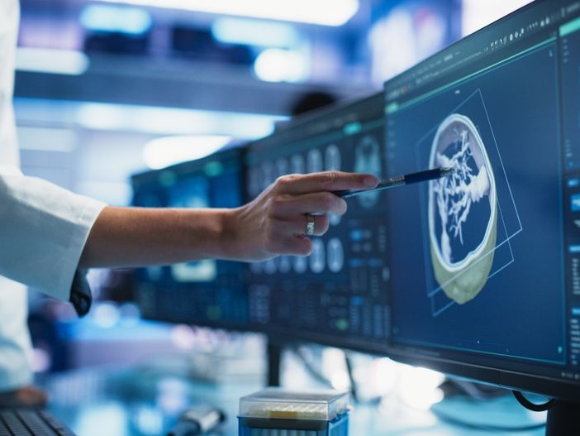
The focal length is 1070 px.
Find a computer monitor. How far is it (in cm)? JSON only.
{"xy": [349, 238], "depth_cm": 132.8}
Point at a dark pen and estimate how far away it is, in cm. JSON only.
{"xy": [401, 181], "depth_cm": 102.2}
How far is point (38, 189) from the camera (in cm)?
114.0
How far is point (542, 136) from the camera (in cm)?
94.6
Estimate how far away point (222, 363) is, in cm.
184.0
